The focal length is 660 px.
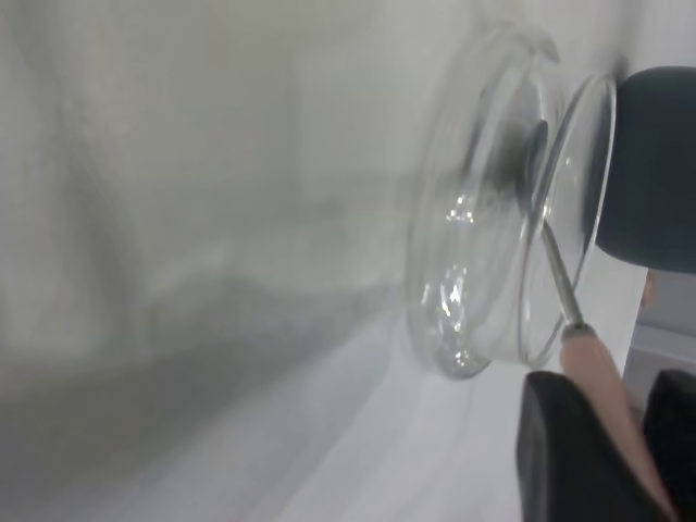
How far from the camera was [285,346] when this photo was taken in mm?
113

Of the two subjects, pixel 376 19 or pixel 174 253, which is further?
pixel 376 19

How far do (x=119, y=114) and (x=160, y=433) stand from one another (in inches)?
1.69

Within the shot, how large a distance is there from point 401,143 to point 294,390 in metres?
0.053

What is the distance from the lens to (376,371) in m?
0.150

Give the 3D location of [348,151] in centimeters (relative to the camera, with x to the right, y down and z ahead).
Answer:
(-0.1, -2.0, 11.6)

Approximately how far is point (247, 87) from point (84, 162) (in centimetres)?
2.7

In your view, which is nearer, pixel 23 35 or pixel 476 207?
pixel 23 35

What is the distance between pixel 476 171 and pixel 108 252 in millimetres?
118

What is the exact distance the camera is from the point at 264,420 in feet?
0.370

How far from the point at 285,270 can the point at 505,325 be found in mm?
142

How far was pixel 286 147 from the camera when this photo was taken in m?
0.100

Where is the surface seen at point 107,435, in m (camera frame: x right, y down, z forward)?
(-0.030, 0.020, 0.082)

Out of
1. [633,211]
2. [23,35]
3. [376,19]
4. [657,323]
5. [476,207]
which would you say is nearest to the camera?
[23,35]

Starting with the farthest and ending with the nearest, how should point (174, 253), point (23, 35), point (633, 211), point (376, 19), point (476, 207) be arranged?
point (633, 211) > point (476, 207) > point (376, 19) > point (174, 253) > point (23, 35)

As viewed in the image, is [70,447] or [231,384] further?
[231,384]

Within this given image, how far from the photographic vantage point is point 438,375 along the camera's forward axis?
189mm

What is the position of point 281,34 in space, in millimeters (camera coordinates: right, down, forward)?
(-10, -33, 93)

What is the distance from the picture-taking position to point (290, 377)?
0.117 meters

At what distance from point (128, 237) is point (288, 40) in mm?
37

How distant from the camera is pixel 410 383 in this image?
0.171 meters

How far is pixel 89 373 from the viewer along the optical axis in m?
0.077

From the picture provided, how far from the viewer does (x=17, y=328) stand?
2.66 inches
